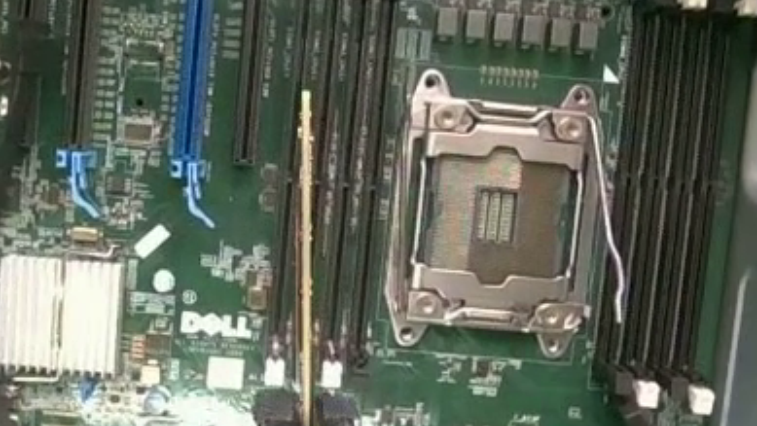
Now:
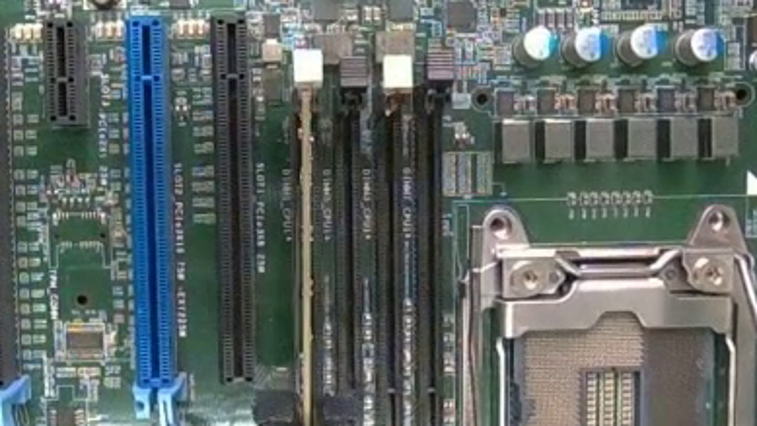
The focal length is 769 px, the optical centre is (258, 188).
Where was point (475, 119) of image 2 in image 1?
[422, 7]
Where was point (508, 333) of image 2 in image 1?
[429, 153]
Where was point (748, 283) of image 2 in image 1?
[595, 137]
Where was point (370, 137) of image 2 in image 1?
[349, 11]
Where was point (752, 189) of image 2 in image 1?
[606, 77]
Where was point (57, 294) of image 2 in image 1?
[122, 96]
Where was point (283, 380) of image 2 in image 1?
[272, 172]
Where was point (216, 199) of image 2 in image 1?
[241, 42]
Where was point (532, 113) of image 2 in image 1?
[461, 6]
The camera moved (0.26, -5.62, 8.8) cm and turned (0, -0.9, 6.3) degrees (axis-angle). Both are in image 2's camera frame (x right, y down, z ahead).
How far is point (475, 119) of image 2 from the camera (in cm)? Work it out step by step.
Same point in image 1: (422, 7)
Lens distortion: small
With the camera's turn undone = (422, 7) rotated by (0, 0.9, -6.3) degrees = (414, -11)
Disparity in y = -11 - 119 = -130 px
Pixels from centre = -11 - 188 = -199 px
Depth = (focal length * move down - pixels from centre * move ahead) / disparity = (769 * (-5.62) - (-199) * 8.8) / (-130) = (-4321.78 - (-1751.2)) / (-130) = -2570.58 / (-130) = 19.8 cm
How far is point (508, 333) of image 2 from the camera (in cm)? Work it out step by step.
Same point in image 1: (429, 153)
Lens distortion: small
With the camera's turn undone = (429, 153) rotated by (0, 0.9, -6.3) degrees = (437, 134)
Disparity in y = 134 - 333 = -199 px
Pixels from centre = 134 - 188 = -54 px
Depth = (focal length * move down - pixels from centre * move ahead) / disparity = (769 * (-5.62) - (-54) * 8.8) / (-199) = (-4321.78 - (-475.2)) / (-199) = -3846.58 / (-199) = 19.3 cm
